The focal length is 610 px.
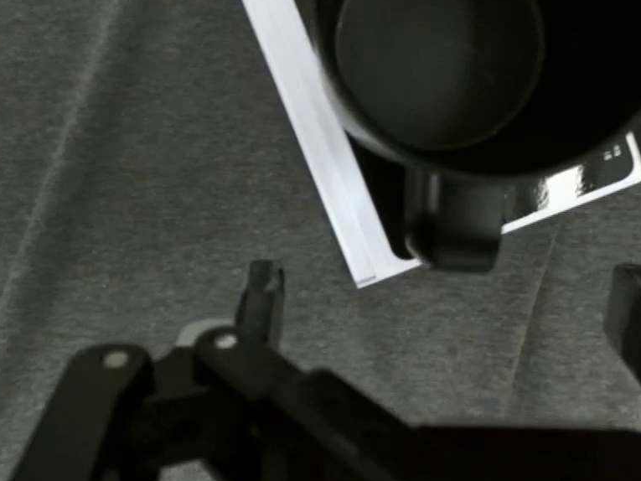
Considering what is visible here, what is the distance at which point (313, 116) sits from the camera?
0.250 m

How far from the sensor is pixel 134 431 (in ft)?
0.336

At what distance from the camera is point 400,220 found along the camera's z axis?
0.830ft

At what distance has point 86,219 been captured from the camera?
0.265m

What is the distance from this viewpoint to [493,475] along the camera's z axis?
0.257ft

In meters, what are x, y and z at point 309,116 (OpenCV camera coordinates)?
(-0.004, -0.051, 0.250)

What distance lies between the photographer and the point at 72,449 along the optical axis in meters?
0.088

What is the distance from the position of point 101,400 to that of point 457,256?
0.141 metres

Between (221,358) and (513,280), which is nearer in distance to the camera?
(221,358)

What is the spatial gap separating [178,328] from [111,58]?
0.386ft

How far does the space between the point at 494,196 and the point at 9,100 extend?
0.199 metres

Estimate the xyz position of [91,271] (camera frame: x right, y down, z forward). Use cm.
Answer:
(-9.8, 1.3, 26.9)

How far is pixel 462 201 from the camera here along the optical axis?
20.6cm

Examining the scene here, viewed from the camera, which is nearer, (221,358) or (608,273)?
(221,358)

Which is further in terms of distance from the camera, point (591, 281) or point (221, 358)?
point (591, 281)

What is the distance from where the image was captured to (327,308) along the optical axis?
0.890 feet
